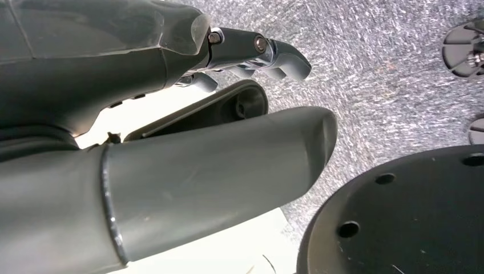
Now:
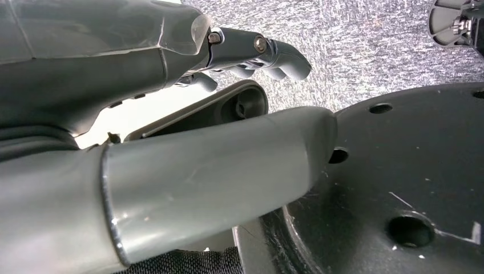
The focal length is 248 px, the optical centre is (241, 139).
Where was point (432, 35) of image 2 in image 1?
[450, 70]
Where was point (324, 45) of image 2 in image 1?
[344, 93]
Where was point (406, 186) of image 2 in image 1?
[406, 259]
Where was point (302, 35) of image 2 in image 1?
[321, 87]
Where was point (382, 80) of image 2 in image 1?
[410, 117]
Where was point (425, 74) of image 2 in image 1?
[455, 106]
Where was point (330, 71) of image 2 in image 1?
[354, 116]
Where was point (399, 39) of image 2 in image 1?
[417, 77]
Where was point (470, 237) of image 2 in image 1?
out of view
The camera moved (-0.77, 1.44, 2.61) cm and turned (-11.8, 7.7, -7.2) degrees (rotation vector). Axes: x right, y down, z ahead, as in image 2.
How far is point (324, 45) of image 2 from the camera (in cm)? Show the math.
In image 1: (344, 93)
Lens distortion: small
Without the rotation = (344, 93) rotated by (11.8, -7.7, 7.2) degrees = (319, 53)
Disparity in y = 53 - 45 = 8 px, too small to triangulate
Depth ~ 75.1 cm
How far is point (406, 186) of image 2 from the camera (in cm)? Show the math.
In image 1: (406, 259)
Lens distortion: small
Without the rotation = (406, 259) rotated by (11.8, -7.7, 7.2) degrees = (341, 210)
Disparity in x = 341 - 406 = -65 px
Pixels from centre = 341 - 241 = 100 px
Depth = (focal length * move right - pixels from centre * move ahead) / disparity = (248 * (-0.77) - 100 * 2.61) / (-65) = (-190.96 - 261) / (-65) = -451.96 / (-65) = 7.0 cm
